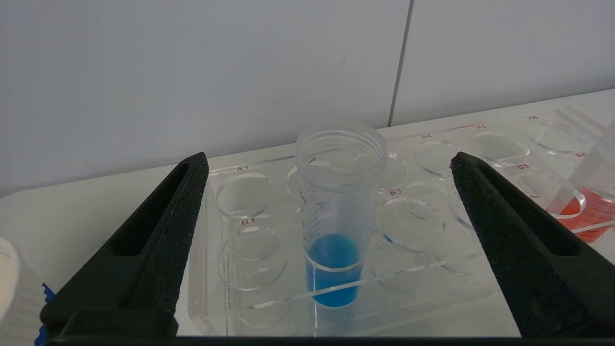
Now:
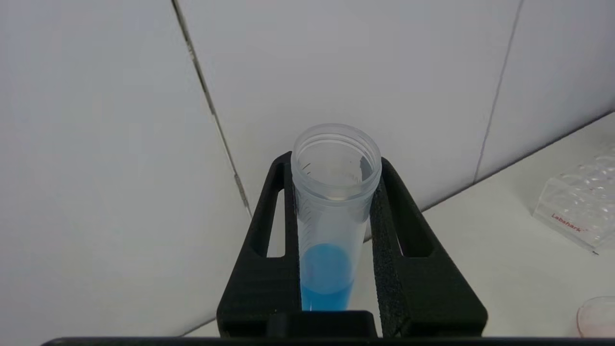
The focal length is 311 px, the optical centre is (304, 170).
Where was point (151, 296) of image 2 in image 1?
[233, 56]
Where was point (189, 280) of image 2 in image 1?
[289, 52]
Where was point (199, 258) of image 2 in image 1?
[315, 12]
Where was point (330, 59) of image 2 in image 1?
out of view
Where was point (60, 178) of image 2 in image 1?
out of view
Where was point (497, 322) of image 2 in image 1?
out of view
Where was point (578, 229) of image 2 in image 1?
out of view
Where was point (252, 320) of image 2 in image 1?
on the gripper
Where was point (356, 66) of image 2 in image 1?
out of view
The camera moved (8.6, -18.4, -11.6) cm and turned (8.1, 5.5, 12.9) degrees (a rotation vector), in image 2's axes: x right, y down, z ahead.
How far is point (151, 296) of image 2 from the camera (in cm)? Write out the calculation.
Match in image 1: (233, 56)
Lens distortion: small
Corrected for the turn = (233, 56) rotated by (-8.1, -5.5, -12.9) degrees = (185, 122)
Parallax in y = 122 - 296 = -174 px
Pixels from centre = 122 - 170 = -48 px
Depth = (focal length * move down - pixels from centre * move ahead) / parallax = (311 * (-18.4) - (-48) * (-11.6)) / (-174) = (-5722.4 - 556.8) / (-174) = -6279.2 / (-174) = 36.1 cm
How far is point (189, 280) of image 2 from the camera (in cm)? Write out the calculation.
Match in image 1: (289, 52)
Lens distortion: small
Corrected for the turn = (289, 52) rotated by (-8.1, -5.5, -12.9) degrees = (240, 108)
Parallax in y = 108 - 280 = -172 px
Pixels from centre = 108 - 170 = -62 px
Depth = (focal length * move down - pixels from centre * move ahead) / parallax = (311 * (-18.4) - (-62) * (-11.6)) / (-172) = (-5722.4 - 719.2) / (-172) = -6441.6 / (-172) = 37.5 cm
